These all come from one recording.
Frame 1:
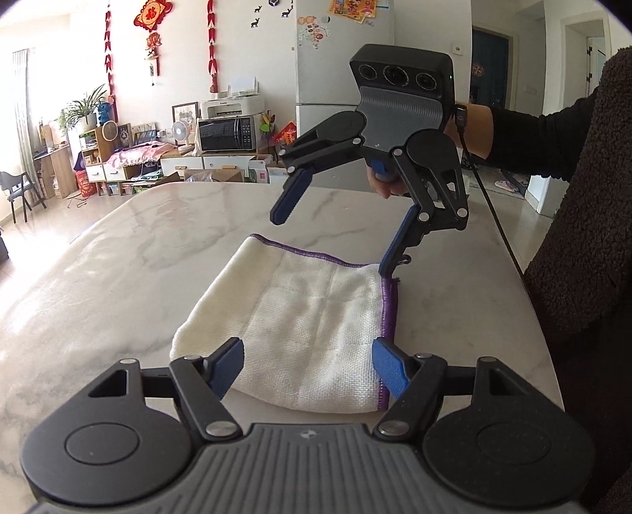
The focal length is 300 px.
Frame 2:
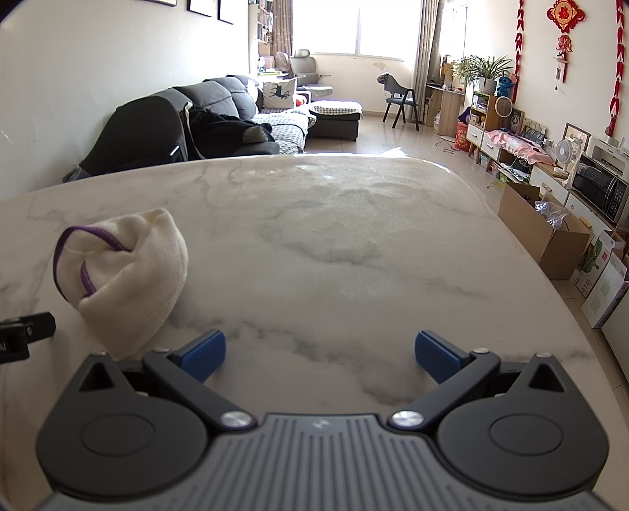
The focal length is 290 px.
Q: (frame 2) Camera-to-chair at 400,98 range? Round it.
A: 3.6 m
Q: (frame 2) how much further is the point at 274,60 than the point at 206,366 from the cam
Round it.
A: 3.5 m
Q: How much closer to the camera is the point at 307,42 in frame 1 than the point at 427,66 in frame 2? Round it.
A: 2.4 m
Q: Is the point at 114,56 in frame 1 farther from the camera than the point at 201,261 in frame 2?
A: yes
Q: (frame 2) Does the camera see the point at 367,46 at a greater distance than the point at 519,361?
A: yes
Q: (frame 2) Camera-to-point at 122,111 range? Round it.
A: 0.9 m
